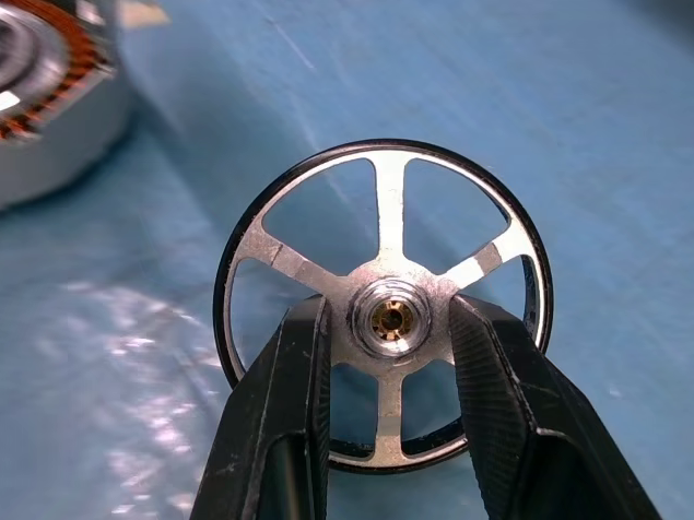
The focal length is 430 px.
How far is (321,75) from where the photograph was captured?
201mm

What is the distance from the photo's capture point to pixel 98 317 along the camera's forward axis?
0.422 feet

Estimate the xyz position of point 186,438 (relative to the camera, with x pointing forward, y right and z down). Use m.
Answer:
(0.118, -0.044, 0.049)

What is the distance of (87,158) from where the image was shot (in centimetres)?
14.5

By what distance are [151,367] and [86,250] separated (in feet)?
0.150

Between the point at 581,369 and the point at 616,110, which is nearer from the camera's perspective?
the point at 581,369

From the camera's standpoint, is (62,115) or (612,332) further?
(612,332)

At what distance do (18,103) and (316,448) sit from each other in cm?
13.0

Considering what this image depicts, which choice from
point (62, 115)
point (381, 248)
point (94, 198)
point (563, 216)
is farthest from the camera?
point (563, 216)

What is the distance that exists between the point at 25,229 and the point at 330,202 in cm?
10.2

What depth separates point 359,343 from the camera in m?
0.098

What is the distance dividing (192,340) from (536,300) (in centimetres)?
9.7

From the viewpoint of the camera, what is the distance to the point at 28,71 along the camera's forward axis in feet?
0.410

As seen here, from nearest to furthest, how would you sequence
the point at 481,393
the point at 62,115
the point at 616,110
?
the point at 481,393 < the point at 62,115 < the point at 616,110

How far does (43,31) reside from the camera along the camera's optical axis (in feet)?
0.424

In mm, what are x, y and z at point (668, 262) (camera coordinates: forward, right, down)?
(184, 136, 1)

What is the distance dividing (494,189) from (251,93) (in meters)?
0.129

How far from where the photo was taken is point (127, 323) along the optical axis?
0.129m

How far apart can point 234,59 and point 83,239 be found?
0.108m

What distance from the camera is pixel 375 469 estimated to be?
102 millimetres

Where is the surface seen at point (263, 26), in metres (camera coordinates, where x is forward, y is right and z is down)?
(0.211, -0.041, -0.114)

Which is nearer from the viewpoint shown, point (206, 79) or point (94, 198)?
point (94, 198)

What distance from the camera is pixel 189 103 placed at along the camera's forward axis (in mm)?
178
